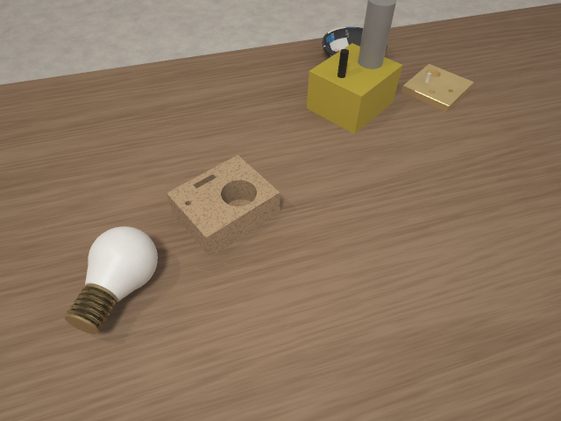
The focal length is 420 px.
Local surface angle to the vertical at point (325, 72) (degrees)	89°
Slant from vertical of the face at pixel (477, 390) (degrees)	90°
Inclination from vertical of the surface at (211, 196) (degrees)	90°
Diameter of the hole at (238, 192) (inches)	1.2 inches
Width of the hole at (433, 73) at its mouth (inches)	0.7 inches
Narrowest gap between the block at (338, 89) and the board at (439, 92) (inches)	1.0 inches
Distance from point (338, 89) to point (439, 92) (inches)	5.5 inches
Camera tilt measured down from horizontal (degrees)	50°
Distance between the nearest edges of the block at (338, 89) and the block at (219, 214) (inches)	5.1 inches
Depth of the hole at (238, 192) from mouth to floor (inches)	1.0 inches
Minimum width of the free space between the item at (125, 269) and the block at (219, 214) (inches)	1.3 inches
